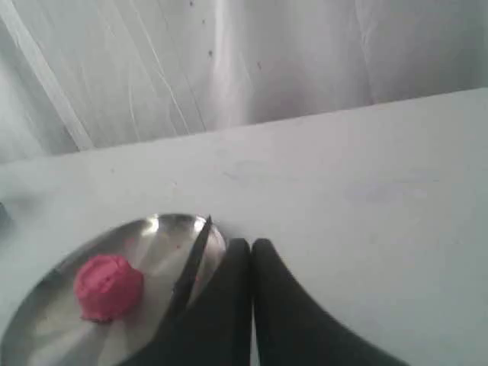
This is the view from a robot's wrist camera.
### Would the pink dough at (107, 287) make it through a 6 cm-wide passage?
no

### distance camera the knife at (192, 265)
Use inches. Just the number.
18

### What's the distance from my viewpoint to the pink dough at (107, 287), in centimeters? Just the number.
42

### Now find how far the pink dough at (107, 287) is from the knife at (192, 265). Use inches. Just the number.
4

